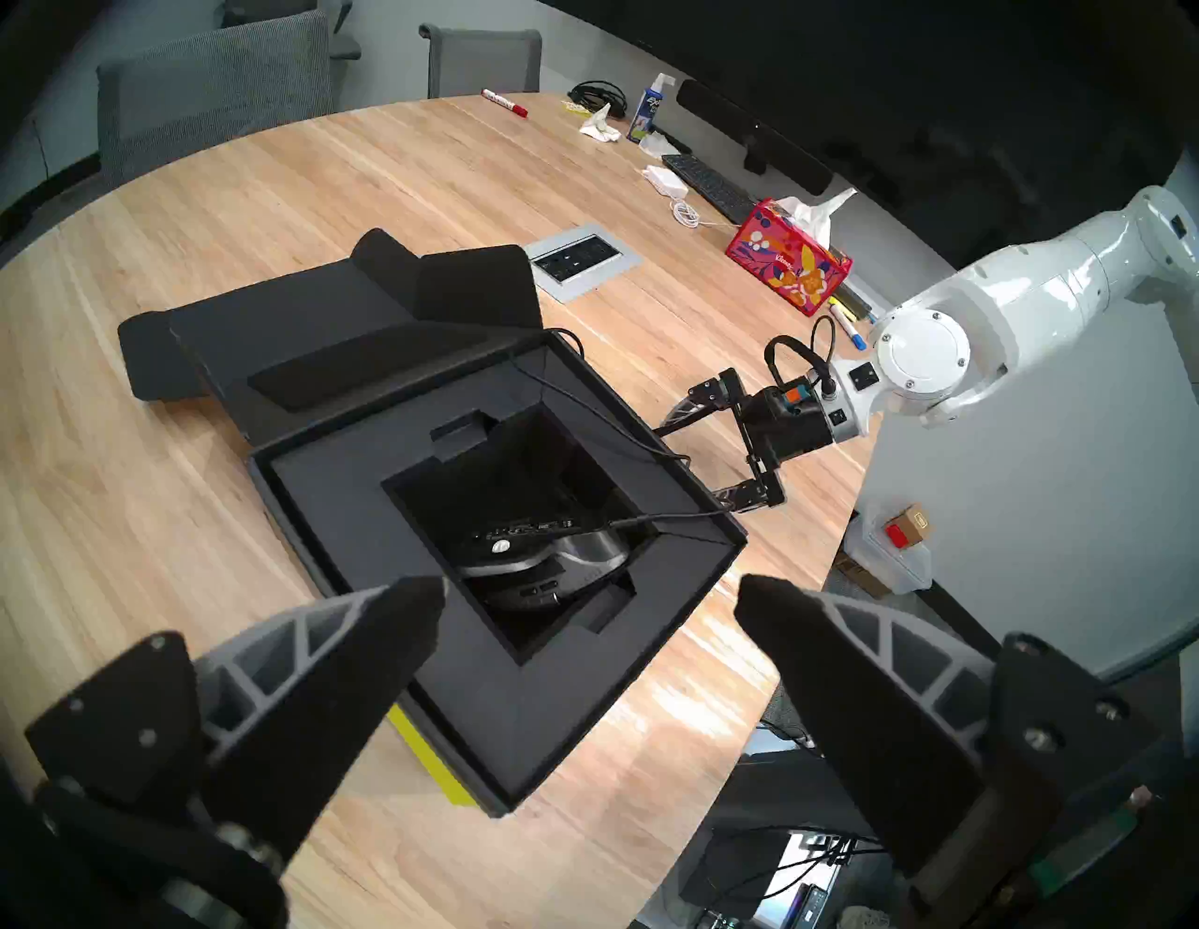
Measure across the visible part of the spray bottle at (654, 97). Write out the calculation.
True span ~ 19.1 cm
Opposite edges: (632, 141), (666, 74)
Apparent span = sqrt((666 - 632)**2 + (141 - 74)**2) = 75 px
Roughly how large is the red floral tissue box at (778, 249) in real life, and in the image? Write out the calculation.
True span ~ 22.4 cm
Opposite edges: (744, 223), (833, 291)
Apparent span = sqrt((833 - 744)**2 + (291 - 223)**2) = 112 px
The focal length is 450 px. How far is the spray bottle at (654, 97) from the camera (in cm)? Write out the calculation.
Depth = focal length * true span / apparent span = 450 * 19.1 / 75 = 114.6 cm
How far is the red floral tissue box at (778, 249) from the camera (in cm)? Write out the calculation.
Depth = focal length * true span / apparent span = 450 * 22.4 / 112 = 90.0 cm
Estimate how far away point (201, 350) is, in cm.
37.3
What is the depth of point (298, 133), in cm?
64.0
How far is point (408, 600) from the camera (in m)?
0.096
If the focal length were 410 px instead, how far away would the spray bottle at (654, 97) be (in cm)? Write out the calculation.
Depth = focal length * true span / apparent span = 410 * 19.1 / 75 = 104.4 cm
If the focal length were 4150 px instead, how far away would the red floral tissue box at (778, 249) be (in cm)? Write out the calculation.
Depth = focal length * true span / apparent span = 4150 * 22.4 / 112 = 830.0 cm
